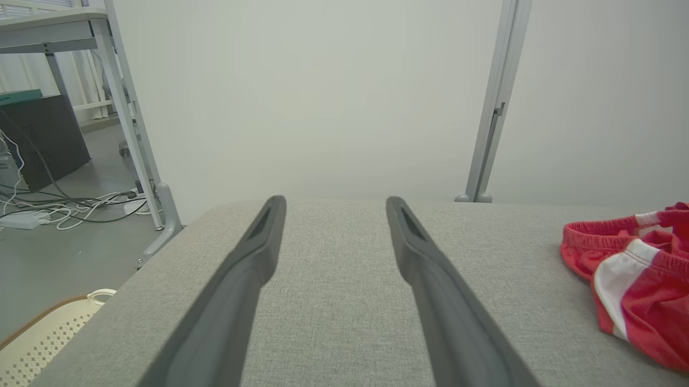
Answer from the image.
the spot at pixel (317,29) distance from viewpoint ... 62.9 cm
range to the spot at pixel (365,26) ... 61.5 cm
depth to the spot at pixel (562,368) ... 20.7 cm
